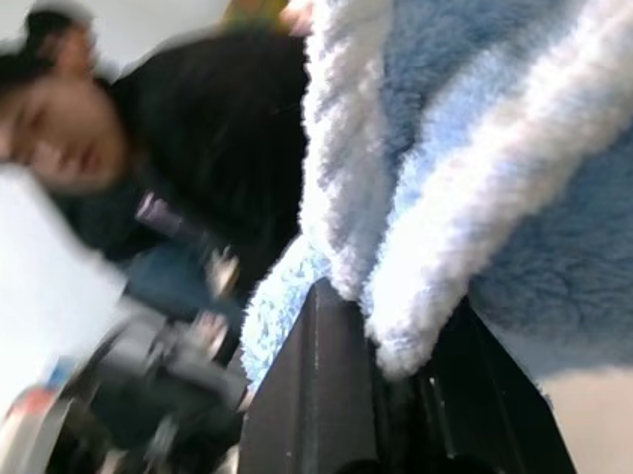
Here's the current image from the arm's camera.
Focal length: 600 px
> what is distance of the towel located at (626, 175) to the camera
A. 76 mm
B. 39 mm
A. 76 mm
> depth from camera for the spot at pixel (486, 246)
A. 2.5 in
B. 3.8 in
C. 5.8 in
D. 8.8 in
A. 2.5 in
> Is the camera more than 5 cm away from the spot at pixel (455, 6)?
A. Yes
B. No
A. Yes
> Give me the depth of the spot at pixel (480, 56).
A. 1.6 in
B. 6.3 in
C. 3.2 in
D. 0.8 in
C. 3.2 in
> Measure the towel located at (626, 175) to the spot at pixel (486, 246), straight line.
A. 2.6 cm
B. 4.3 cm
A. 2.6 cm
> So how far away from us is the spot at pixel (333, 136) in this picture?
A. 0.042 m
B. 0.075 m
B. 0.075 m
